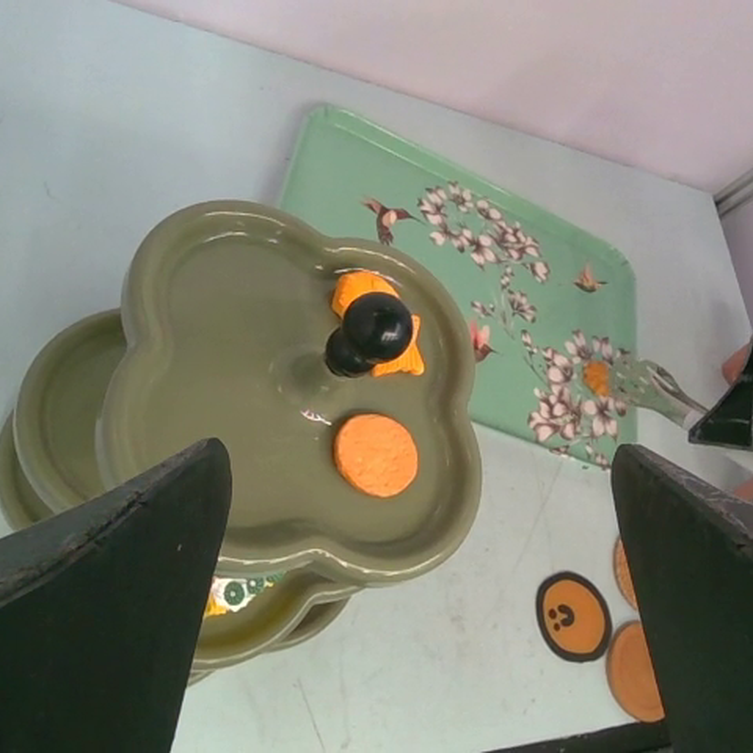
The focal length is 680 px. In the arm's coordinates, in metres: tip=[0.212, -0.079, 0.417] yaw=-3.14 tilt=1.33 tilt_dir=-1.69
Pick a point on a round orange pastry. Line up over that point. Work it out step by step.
Round orange pastry: at (377, 455)
Spot straight below the gripper: (253, 556)
Gap right in the picture ≈ 0.058 m
Gap up in the picture ≈ 0.054 m
Picture right, in the arm's axes = (cos(yaw), sin(yaw)) = (cos(-3.14), sin(-3.14)) = (-1.000, -0.002)
Picture up, in the arm's axes = (-sin(yaw), cos(yaw)) = (0.002, -1.000)
Move = gap right × picture right + gap up × picture up = 0.058 × (-1.000, -0.002) + 0.054 × (0.002, -1.000) = (-0.058, -0.054) m
New position = tip + move = (0.212, -0.079) + (-0.058, -0.054) = (0.154, -0.133) m
Length of the move = √((-0.058)² + (-0.054)²) = 0.079 m
Lined up before the move (within 0.02 m)? 0.079 ≥ 0.02, so no
